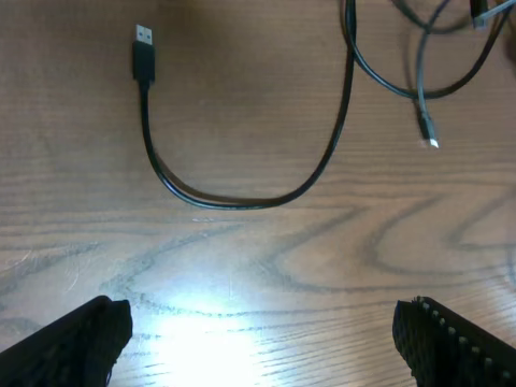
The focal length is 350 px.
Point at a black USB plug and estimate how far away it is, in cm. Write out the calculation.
Location: (144, 49)
Edges: (143, 27), (143, 86)
Apparent size = 86 - 27 = 59 px
Physical size: about 4.4 cm
Distance = focal length * physical size / apparent size = 350 * 4.4 / 59 = 26.1 cm
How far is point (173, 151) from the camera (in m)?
0.264
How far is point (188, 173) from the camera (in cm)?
26.8
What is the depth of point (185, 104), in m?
0.265
